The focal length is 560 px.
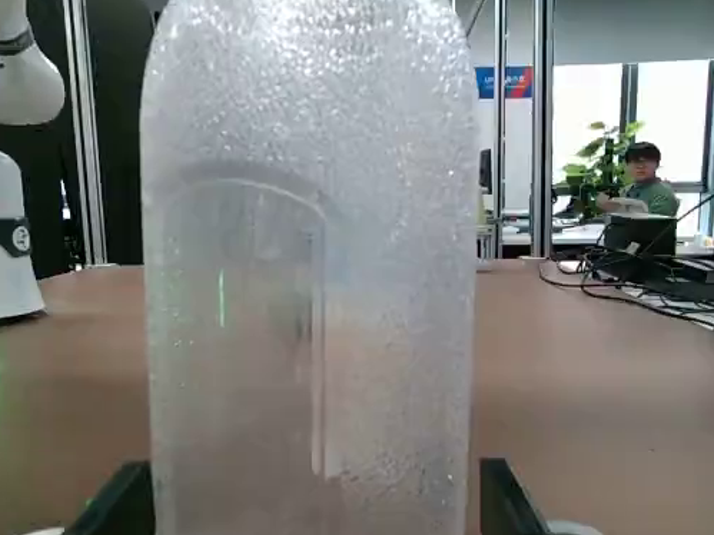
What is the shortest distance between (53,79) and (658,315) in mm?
936

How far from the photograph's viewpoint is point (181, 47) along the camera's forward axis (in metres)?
0.11

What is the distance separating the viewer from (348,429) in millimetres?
122

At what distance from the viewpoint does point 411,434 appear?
0.417 ft

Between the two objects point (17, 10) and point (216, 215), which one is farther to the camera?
point (17, 10)

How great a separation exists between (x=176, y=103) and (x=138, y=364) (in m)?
0.52

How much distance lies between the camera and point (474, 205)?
0.419ft

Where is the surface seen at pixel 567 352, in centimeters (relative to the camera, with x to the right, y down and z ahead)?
(22.5, 9.1, 59.2)

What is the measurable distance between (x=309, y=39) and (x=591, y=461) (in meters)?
0.34

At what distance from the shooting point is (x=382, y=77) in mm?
114

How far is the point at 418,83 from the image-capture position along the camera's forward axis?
117 millimetres

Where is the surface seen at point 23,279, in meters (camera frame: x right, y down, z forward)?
(-0.471, 0.017, 0.775)

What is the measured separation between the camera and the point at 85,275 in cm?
124.9

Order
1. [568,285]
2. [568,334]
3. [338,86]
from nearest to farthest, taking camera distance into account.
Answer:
[338,86] < [568,334] < [568,285]

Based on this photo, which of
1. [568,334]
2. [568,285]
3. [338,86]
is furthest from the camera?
[568,285]

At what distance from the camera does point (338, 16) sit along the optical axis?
11.1 cm

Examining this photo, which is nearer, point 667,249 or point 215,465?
point 215,465

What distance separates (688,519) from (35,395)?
503 mm

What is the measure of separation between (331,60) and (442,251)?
0.153ft

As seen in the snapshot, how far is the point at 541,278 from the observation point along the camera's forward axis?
109.2cm

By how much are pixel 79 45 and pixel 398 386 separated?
1500 millimetres

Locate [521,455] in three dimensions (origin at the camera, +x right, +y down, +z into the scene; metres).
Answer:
(0.108, 0.124, 0.363)
